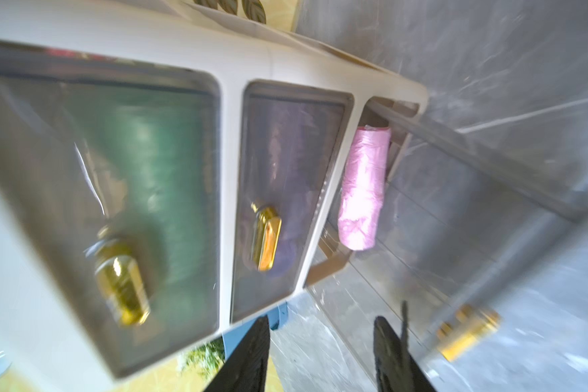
remaining gripper advance to the small gold handle at (267, 219): 6 cm
lateral move to align with the pink trash-bag roll at (363, 180): 4 cm right
alignment offset from the gripper's centerline to the small gold handle at (267, 219): 3 cm left, 1 cm up
the pink trash-bag roll at (363, 180) depth along approach from the gripper tips: 12 cm
